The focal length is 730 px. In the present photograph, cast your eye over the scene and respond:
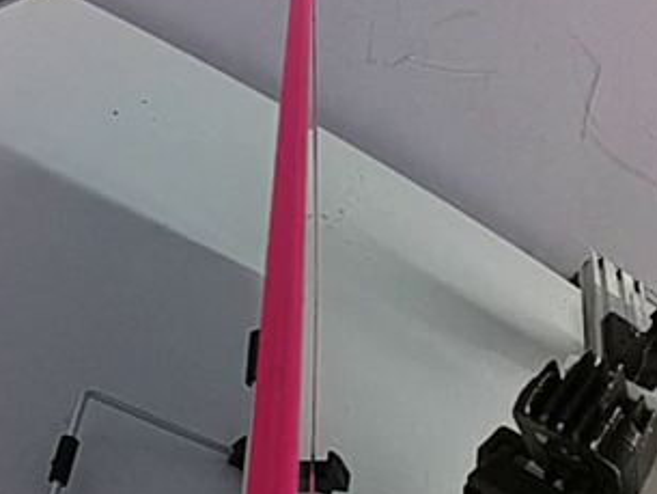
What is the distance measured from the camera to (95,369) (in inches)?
17.06

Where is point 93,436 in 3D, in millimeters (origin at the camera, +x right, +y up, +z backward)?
(-135, -109, -399)

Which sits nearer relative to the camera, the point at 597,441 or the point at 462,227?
the point at 597,441

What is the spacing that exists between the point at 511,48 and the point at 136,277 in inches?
18.68

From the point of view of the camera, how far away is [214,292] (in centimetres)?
53.3

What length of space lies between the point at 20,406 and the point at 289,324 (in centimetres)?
34.3

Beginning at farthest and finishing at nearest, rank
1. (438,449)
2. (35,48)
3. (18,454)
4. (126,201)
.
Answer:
1. (35,48)
2. (126,201)
3. (438,449)
4. (18,454)

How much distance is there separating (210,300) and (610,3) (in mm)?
509

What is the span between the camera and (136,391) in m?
0.435

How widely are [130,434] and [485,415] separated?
291 mm

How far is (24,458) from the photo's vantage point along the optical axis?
0.368m

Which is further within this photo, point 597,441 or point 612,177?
point 612,177

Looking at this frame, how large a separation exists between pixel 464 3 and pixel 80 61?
399 millimetres

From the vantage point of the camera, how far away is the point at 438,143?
2.725ft

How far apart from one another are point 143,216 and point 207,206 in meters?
0.064

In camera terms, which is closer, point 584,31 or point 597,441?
point 597,441

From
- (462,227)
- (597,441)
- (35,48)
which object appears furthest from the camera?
(462,227)

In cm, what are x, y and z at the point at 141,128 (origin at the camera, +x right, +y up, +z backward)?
(-16.9, 10.9, -64.8)

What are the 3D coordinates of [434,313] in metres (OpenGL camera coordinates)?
(0.093, -0.058, -0.638)

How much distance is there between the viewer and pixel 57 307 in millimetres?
456

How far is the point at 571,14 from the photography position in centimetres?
71.5

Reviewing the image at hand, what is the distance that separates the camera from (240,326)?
0.519 m

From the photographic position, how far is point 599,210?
818mm
